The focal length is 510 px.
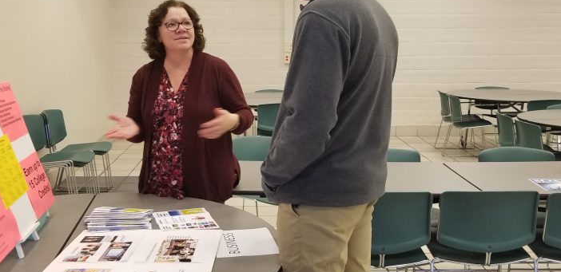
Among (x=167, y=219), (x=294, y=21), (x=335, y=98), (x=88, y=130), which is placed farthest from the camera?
(x=294, y=21)

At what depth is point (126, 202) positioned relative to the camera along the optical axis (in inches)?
82.2

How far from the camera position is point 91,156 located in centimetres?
453

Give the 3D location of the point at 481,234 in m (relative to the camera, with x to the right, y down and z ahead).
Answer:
(0.99, 0.48, 2.56)

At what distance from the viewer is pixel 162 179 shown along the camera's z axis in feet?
7.17

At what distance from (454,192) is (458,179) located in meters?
0.52

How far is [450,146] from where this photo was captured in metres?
7.55

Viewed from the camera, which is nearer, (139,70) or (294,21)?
(139,70)

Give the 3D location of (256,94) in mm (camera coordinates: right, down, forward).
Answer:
(-333, -586, 7087)

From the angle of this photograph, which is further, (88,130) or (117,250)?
(88,130)

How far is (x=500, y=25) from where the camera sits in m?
8.05

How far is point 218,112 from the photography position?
6.82ft

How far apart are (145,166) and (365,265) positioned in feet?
3.47

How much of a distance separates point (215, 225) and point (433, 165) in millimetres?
1942

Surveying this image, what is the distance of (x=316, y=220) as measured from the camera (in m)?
1.50

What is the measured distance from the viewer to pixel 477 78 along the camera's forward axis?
819 cm

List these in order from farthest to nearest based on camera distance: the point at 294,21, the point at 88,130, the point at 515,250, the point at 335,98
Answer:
the point at 294,21
the point at 88,130
the point at 515,250
the point at 335,98

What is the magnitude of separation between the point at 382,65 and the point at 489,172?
2.01 meters

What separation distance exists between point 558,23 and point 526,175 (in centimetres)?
610

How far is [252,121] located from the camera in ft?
7.29

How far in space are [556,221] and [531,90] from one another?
5.79 m

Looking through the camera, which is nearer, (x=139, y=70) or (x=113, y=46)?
(x=139, y=70)

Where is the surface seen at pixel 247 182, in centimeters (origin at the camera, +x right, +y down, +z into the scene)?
(-18, 25, 281)
